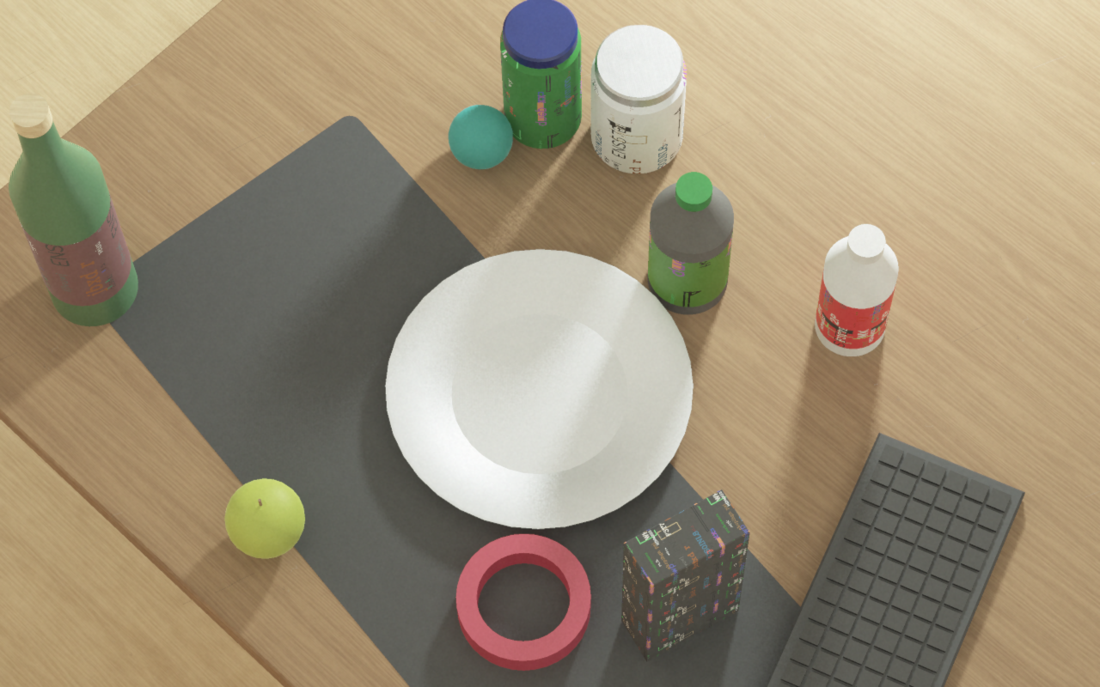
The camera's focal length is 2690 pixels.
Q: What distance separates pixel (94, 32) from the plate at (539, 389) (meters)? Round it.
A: Roughly 1.1 m in a straight line.
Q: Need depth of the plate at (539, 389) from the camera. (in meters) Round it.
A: The plate at (539, 389) sits about 2.3 m away.
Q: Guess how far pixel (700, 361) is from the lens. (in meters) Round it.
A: 2.3 m or so.
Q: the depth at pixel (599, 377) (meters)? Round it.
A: Close to 2.3 m.
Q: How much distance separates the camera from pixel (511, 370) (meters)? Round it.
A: The camera is 2.3 m from pixel (511, 370).
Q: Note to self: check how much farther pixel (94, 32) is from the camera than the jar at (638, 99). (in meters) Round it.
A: Estimated 0.9 m.
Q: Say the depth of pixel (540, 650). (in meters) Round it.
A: 2.2 m.
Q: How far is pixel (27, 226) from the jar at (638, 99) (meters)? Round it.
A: ~0.5 m
